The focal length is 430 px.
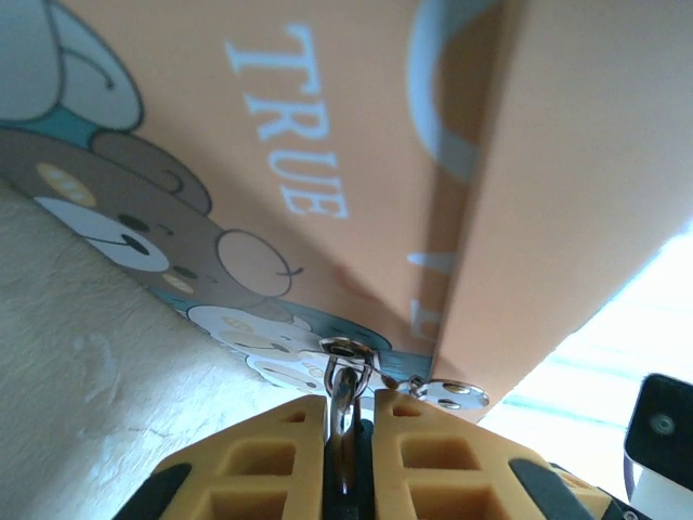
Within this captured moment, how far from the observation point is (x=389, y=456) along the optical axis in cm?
6.5

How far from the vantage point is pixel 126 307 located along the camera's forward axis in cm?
8.4

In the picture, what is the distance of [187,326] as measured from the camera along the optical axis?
0.106 meters

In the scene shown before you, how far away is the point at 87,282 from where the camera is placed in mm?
73

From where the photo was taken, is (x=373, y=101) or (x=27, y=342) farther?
(x=27, y=342)

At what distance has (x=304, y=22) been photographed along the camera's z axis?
37mm

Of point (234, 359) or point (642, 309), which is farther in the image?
point (642, 309)

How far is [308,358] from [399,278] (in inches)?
2.14

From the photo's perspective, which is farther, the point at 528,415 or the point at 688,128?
the point at 528,415

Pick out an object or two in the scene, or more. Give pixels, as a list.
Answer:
- thin silver shackle [344, 381]

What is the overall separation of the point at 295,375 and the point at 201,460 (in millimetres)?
74

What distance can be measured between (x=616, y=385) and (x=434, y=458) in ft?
2.186

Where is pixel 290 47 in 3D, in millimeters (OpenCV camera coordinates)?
(-5, -20, 40)

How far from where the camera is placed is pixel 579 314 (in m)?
0.062

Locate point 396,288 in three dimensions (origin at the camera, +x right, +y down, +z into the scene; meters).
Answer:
(0.009, 0.005, 0.069)

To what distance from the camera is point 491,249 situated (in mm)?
54

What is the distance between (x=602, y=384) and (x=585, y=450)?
0.317ft

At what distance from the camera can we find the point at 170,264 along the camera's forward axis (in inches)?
3.17
